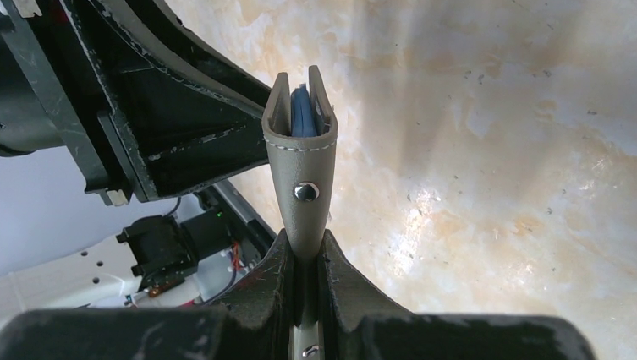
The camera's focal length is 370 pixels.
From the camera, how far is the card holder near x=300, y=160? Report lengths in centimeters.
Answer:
Approx. 9.8 centimeters.
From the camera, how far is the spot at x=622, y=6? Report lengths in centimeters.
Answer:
Approx. 11.9 centimeters.
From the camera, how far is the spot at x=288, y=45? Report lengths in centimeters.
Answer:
Approx. 27.6 centimeters.
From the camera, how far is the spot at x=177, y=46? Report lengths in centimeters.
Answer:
Approx. 17.1 centimeters.
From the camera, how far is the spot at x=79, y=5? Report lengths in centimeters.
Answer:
Approx. 12.8 centimeters.
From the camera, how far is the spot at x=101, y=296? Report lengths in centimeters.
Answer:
Approx. 42.2 centimeters.
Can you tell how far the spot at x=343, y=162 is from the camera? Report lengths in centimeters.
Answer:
Approx. 27.5 centimeters.
